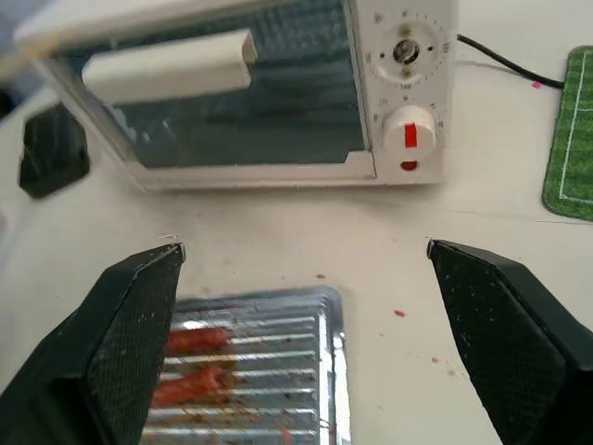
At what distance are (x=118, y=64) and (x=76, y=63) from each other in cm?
7.8

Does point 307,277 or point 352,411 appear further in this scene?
point 307,277

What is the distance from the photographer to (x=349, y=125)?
284 mm

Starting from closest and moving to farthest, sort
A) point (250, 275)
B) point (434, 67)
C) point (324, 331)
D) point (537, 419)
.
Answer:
point (537, 419) → point (434, 67) → point (324, 331) → point (250, 275)

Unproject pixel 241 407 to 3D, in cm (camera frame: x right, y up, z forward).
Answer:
(-3.8, -12.7, 25.2)

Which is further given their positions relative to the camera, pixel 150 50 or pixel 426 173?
pixel 426 173

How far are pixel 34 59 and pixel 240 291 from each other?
0.821ft

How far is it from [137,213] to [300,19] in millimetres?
287

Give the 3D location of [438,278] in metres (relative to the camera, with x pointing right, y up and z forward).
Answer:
(0.039, -0.015, 0.101)

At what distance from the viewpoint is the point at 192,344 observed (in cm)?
28.4

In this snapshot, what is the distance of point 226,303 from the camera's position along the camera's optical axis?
30.5 cm

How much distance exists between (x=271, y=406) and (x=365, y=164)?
196 millimetres

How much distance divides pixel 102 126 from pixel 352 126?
0.769 feet

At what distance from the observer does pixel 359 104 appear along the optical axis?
0.26 metres

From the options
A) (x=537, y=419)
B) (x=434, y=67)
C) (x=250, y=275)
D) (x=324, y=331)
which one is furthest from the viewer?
(x=250, y=275)

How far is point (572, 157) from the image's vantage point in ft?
1.03

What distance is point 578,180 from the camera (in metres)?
0.30

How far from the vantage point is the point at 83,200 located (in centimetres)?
46.5

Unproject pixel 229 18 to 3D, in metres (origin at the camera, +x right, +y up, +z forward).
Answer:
(-0.044, 0.134, 0.238)

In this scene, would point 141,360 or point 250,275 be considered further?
point 250,275

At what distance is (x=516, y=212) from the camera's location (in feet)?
0.98

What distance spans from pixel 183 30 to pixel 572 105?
35.5 cm

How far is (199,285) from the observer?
1.075 feet
